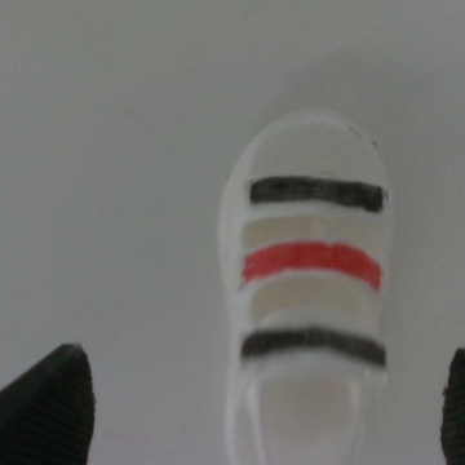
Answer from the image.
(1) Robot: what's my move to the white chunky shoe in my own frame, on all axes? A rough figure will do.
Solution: right by 1 cm, up by 2 cm, forward by 6 cm
